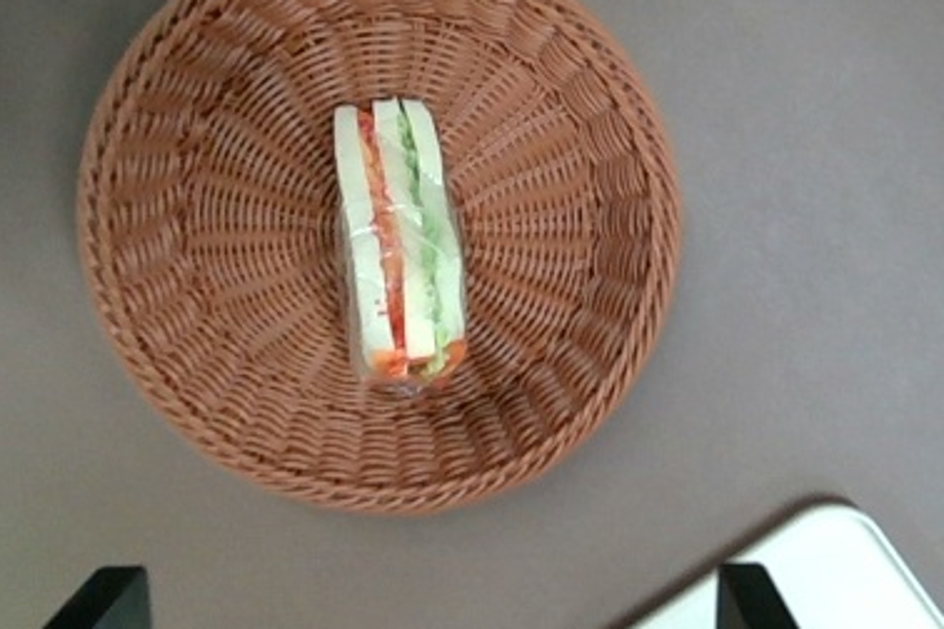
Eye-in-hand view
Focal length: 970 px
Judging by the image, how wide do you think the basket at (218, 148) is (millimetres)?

289 mm.

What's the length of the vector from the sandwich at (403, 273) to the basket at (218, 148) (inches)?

5.8 in.

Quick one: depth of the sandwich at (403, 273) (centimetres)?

42.4 cm.

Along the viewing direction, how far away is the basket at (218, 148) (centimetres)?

50.3 cm.

